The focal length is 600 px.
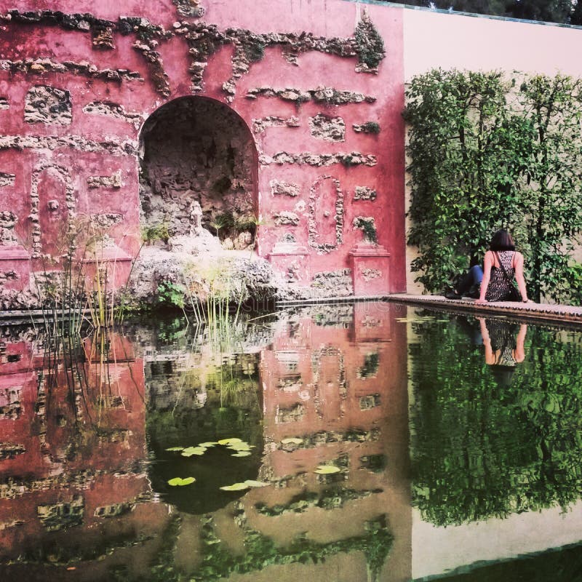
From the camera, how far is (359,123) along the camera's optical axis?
915cm

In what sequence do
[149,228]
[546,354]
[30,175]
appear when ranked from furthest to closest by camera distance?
[149,228] → [30,175] → [546,354]

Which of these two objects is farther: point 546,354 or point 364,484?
point 546,354

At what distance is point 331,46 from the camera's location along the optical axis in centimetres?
892

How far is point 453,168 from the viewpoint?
8.82 m

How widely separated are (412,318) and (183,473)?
4.59 meters

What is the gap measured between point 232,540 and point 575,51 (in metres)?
11.2

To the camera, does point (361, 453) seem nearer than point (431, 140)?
Yes

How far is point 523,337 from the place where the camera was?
449 cm

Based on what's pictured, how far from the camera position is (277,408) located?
2.62 metres

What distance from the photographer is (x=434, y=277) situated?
29.7 ft

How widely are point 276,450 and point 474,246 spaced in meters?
7.51

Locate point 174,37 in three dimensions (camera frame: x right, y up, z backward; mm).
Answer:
(-1575, 3441, -8180)

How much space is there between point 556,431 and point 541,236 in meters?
7.67

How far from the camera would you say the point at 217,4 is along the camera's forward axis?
8.32 m

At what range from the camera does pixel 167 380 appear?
3.25 metres

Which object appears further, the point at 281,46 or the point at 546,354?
the point at 281,46

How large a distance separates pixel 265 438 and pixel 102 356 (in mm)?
2144

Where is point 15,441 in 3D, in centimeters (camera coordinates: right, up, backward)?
(-102, -56, -223)

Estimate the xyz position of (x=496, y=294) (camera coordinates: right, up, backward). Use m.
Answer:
(2.21, -0.04, -6.48)

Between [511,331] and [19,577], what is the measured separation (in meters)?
4.24

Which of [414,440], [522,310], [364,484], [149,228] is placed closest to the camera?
[364,484]

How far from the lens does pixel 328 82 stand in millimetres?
8969
